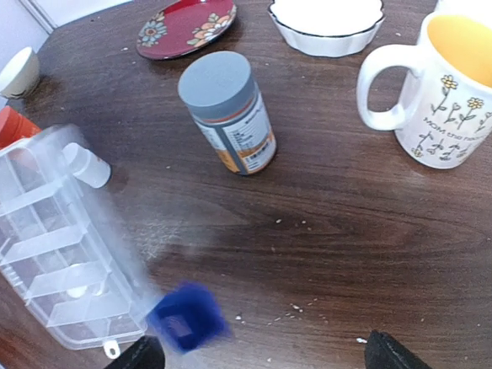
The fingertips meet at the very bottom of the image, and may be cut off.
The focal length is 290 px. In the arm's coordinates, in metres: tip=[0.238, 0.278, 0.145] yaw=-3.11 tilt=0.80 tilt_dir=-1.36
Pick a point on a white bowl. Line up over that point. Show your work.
White bowl: pixel (314, 45)
Where the gripper would land: (295, 326)
Gap right in the picture: about 0.044 m
Gap up in the picture: about 0.277 m
Picture right, in the arm's axes = (cos(yaw), sin(yaw)) = (cos(-3.11), sin(-3.11)) = (-1.000, -0.032)
Picture up, in the arm's axes = (-sin(yaw), cos(yaw)) = (0.032, -1.000)
Move = gap right * picture right + gap up * picture up = 0.044 * (-1.000, -0.032) + 0.277 * (0.032, -1.000) = (-0.035, -0.278) m
New position = tip + move = (0.238, 0.278) + (-0.035, -0.278) = (0.203, 0.000) m
Distance to move = sqrt((-0.035)^2 + (-0.278)^2) = 0.280 m
Lined up before moving (within 0.02 m)? 0.280 >= 0.02, so no
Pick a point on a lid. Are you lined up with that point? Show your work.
Lid: pixel (216, 84)
Where the gripper would land: (295, 326)
Gap right in the picture: about -0.032 m
Gap up in the picture: about 0.150 m
Picture right, in the arm's axes = (cos(yaw), sin(yaw)) = (cos(-3.11), sin(-3.11)) = (-1.000, -0.032)
Picture up, in the arm's axes = (-sin(yaw), cos(yaw)) = (0.032, -1.000)
Move = gap right * picture right + gap up * picture up = -0.032 * (-1.000, -0.032) + 0.150 * (0.032, -1.000) = (0.037, -0.149) m
New position = tip + move = (0.238, 0.278) + (0.037, -0.149) = (0.275, 0.129) m
Distance to move = sqrt(0.037^2 + (-0.149)^2) = 0.154 m
Lined up (within 0.02 m)? 0.154 >= 0.02, so no
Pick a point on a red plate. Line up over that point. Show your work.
Red plate: pixel (189, 24)
Where the gripper would land: (295, 326)
Gap right in the picture: about -0.127 m
Gap up in the picture: about 0.395 m
Picture right, in the arm's axes = (cos(yaw), sin(yaw)) = (cos(-3.11), sin(-3.11)) = (-1.000, -0.032)
Picture up, in the arm's axes = (-sin(yaw), cos(yaw)) = (0.032, -1.000)
Move = gap right * picture right + gap up * picture up = -0.127 * (-1.000, -0.032) + 0.395 * (0.032, -1.000) = (0.140, -0.391) m
New position = tip + move = (0.238, 0.278) + (0.140, -0.391) = (0.378, -0.113) m
Distance to move = sqrt(0.140^2 + (-0.391)^2) = 0.415 m
Lined up before moving (within 0.02 m)? 0.415 >= 0.02, so no
